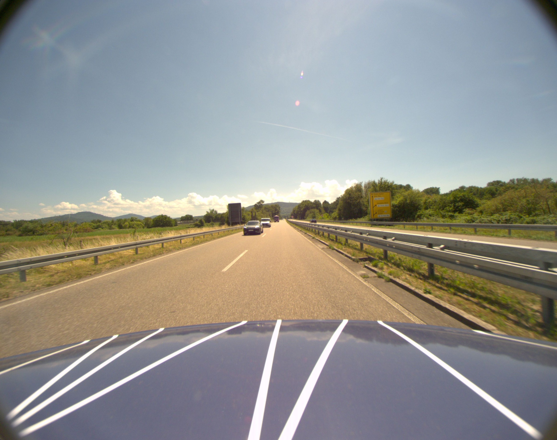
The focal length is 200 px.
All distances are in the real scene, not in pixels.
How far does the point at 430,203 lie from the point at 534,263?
1060 inches

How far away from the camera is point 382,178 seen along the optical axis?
37.6 meters

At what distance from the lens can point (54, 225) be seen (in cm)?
1633

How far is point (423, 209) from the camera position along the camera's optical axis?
2886 centimetres

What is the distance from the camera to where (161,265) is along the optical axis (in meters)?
7.91

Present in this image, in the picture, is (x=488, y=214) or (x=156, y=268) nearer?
(x=156, y=268)

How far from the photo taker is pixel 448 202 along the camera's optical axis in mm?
29589

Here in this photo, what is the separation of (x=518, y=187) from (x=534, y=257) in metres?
19.1

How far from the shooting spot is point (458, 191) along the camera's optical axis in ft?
96.5

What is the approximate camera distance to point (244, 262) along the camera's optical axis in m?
7.90

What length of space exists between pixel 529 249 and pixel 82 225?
3064cm

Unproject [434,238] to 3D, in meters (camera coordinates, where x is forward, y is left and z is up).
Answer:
(13.90, -11.04, -1.18)

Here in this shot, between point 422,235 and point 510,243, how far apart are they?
6.23 m

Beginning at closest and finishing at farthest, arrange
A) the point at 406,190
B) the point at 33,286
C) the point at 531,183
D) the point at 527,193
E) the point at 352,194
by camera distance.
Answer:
the point at 33,286 < the point at 531,183 < the point at 527,193 < the point at 406,190 < the point at 352,194

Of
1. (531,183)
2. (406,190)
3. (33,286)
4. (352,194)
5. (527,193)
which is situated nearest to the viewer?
(33,286)

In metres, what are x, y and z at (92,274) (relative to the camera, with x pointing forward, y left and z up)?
(6.40, 6.12, -1.71)

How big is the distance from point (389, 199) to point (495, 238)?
752 inches

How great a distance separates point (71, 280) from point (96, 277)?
0.60 meters

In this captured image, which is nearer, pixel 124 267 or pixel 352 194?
pixel 124 267

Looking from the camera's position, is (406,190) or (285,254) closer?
(285,254)

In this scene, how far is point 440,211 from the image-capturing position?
30.1 metres

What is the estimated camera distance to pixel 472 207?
27873 mm

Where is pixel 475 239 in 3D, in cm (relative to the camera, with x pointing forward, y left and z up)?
(1252, -1253, -112)
